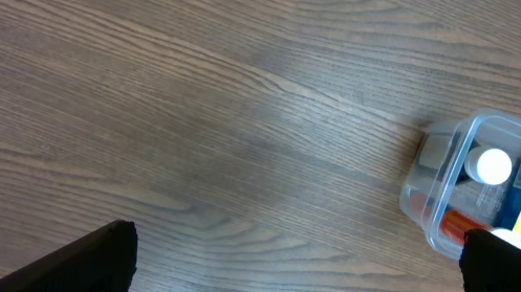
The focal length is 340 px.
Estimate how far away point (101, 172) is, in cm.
35.0
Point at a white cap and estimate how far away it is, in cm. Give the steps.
Pixel: (489, 165)
Edge pixels: (485, 182), (491, 148)
Size in pixels = √((491 - 485)² + (182 - 148)²) = 35 px
Actual size ≈ 2.8 cm
Depth = focal length × actual size / size in pixels = 340 × 2.8 / 35 = 27.2 cm
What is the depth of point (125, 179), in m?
0.352
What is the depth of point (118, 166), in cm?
35.2
